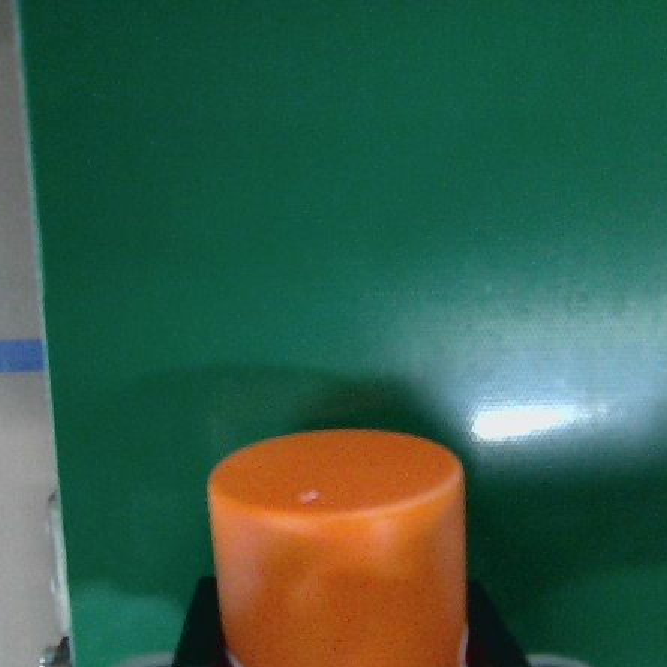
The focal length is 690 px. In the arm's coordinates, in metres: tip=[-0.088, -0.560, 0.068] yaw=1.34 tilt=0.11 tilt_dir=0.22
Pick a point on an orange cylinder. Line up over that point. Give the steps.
Orange cylinder: at (339, 523)
Where the gripper would land: (345, 611)
Offset right in the picture ≈ -0.006 m
Offset up in the picture ≈ 0.039 m
Picture right, in the arm's axes = (cos(yaw), sin(yaw)) = (cos(1.34), sin(1.34)) = (0.229, 0.973)
Picture up, in the arm's axes = (-sin(yaw), cos(yaw)) = (-0.973, 0.229)
Move = offset right * picture right + offset up * picture up = -0.006 * (0.229, 0.973) + 0.039 * (-0.973, 0.229) = (-0.039, 0.003) m
New position = tip + move = (-0.088, -0.560) + (-0.039, 0.003) = (-0.127, -0.557) m
Length of the move = sqrt((-0.039)^2 + 0.003^2) = 0.039 m
Lined up already (within 0.02 m)? 0.039 >= 0.02, so no
